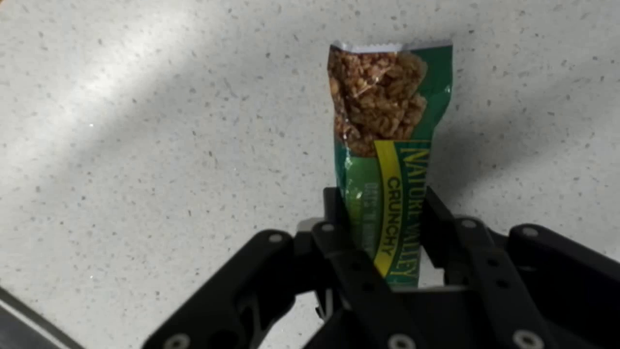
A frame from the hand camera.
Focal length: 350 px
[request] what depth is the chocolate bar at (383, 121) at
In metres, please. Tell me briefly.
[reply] It's about 0.133 m away.
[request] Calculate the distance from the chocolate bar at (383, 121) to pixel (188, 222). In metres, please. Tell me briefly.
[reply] Just about 0.137 m.
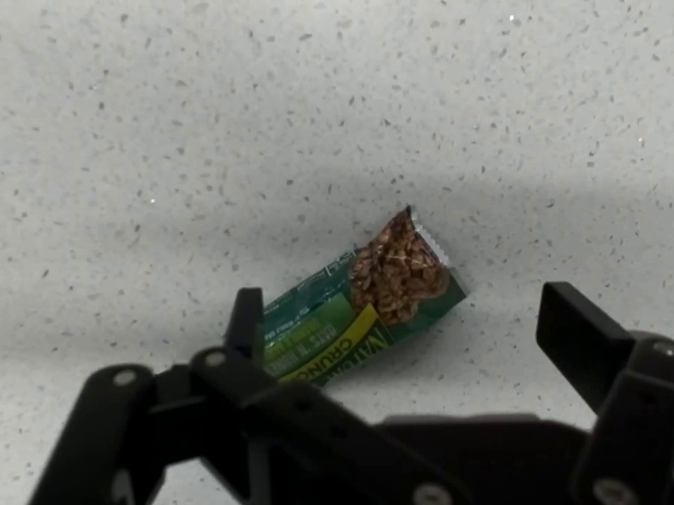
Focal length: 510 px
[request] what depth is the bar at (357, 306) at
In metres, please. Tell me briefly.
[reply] It's about 0.200 m away.
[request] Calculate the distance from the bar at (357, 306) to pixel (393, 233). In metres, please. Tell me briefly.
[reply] Just about 0.033 m.
